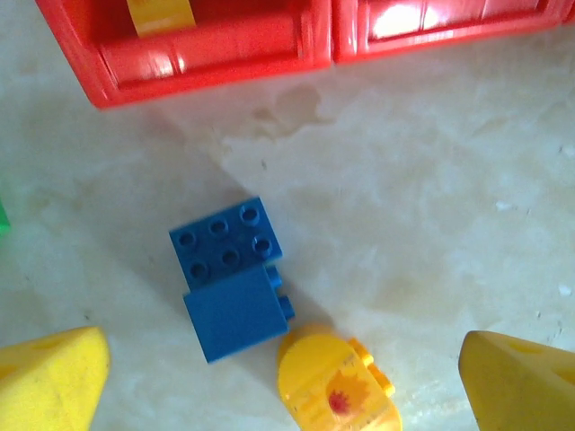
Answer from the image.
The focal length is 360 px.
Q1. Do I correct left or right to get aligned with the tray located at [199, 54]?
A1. From what I can see, left.

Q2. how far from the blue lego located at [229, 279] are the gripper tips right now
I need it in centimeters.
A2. approx 7 cm

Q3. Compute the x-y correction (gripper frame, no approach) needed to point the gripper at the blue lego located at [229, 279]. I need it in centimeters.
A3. Move the gripper 2 cm left and 2 cm down.

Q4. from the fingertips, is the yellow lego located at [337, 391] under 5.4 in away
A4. Yes

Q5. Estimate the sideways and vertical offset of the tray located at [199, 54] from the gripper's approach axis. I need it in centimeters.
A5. In the gripper frame, pointing the fingers straight at the tray located at [199, 54] calls for a shift of 4 cm left and 7 cm up.

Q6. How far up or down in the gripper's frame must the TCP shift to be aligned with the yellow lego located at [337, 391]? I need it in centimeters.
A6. It's 6 cm down in the gripper's frame.

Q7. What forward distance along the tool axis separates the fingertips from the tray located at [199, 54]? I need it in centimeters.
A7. The tray located at [199, 54]: 11 cm.

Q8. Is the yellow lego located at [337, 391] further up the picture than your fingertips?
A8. No.

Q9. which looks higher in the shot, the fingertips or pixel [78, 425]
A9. The fingertips are higher in the shot.

